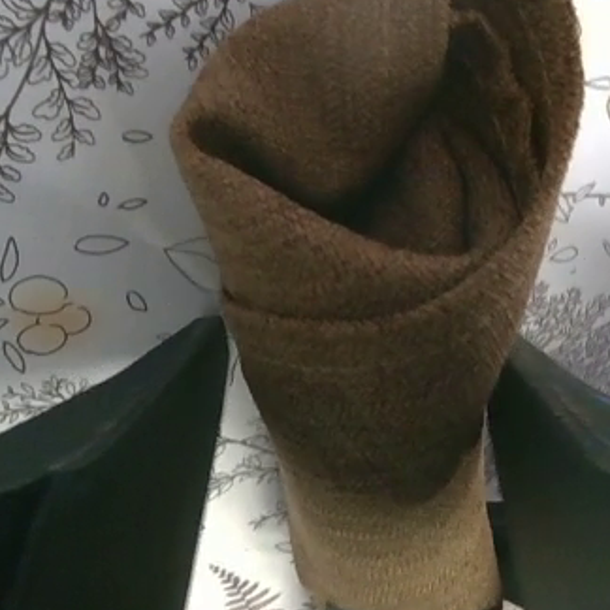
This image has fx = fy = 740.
sideways offset the cloth @ (375, 138) vs gripper
Right 0.004 m
Please report the distance between the lens and the cloth @ (375, 138).
0.105 m
